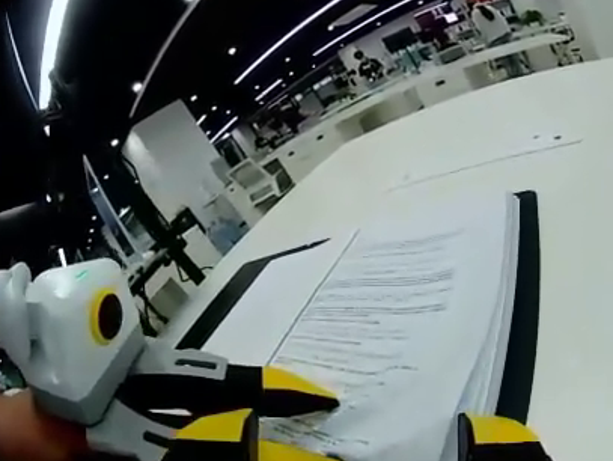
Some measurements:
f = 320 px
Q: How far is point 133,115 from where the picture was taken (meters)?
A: 4.16
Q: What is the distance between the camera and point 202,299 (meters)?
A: 0.58
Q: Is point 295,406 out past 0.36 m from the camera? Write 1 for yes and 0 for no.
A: 0
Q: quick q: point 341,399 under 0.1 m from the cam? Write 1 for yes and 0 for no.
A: 0
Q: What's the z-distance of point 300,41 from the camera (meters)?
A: 5.22
